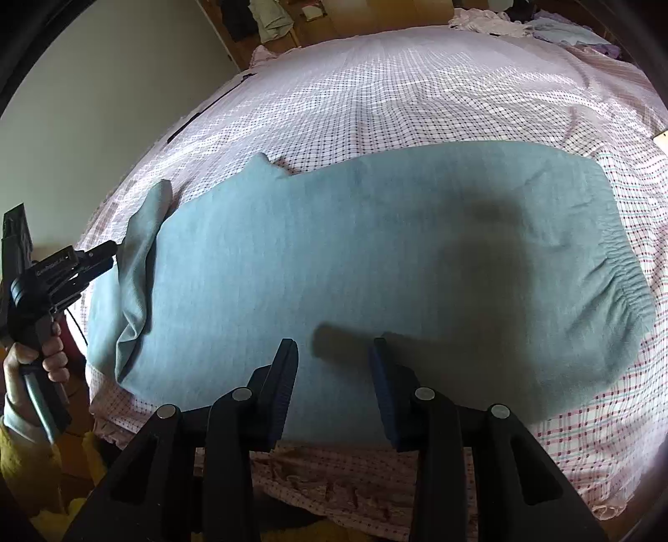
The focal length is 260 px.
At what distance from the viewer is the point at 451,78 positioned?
238mm

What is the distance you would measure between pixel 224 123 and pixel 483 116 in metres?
0.446

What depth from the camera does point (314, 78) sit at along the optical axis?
399mm

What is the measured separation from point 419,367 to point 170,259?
23.3cm

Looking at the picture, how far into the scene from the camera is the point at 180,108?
67.36 inches

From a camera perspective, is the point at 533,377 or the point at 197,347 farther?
the point at 197,347

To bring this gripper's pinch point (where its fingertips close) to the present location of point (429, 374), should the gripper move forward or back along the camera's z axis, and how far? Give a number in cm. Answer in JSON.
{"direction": "back", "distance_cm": 2.2}

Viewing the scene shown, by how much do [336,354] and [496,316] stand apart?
8.4cm

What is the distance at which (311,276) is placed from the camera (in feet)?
0.492

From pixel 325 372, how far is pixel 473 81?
1.207 feet

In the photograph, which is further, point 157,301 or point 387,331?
point 157,301

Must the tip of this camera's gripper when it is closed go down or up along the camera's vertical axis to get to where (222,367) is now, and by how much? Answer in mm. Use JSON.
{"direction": "down", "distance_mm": 24}

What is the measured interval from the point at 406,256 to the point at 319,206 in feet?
0.222

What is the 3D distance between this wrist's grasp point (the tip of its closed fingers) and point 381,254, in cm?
5.5

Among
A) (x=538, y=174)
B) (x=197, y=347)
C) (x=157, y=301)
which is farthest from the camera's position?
(x=157, y=301)

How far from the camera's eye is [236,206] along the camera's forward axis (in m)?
0.194

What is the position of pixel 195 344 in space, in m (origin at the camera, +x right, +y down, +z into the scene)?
(-0.105, 0.051, 0.168)

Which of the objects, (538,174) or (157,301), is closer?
(538,174)

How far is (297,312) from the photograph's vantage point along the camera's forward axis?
145 millimetres

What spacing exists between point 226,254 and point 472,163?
18.5 centimetres

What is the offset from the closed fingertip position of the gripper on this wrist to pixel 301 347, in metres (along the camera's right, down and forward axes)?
(-0.019, 0.003, 0.007)

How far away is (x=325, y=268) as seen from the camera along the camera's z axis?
14.9 centimetres

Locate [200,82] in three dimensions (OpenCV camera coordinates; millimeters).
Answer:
(-1458, -2115, 1891)

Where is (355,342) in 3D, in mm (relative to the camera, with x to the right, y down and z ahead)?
(11, 33, 127)

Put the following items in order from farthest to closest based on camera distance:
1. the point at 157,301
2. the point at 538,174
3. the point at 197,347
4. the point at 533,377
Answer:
the point at 157,301 → the point at 197,347 → the point at 538,174 → the point at 533,377

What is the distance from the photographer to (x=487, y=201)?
0.411 feet

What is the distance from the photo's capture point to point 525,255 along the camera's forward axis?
0.109m
